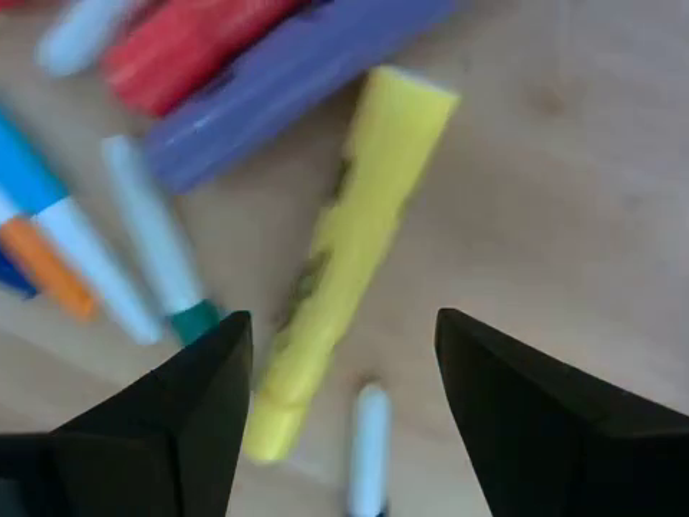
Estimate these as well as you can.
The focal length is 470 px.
depth to the spot at pixel column 267, row 145 = 116 mm
range the spot at pixel column 431, row 78 to the yellow marker @ column 333, row 259 = 45 mm
sensor-to-yellow marker @ column 333, row 259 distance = 109 mm
the spot at pixel column 208, row 229 depth value = 130 mm
depth order the spot at pixel column 402, row 434 vs the spot at pixel column 600, row 91 - farther = The spot at pixel column 402, row 434
the spot at pixel column 16, row 297 depth value = 155 mm
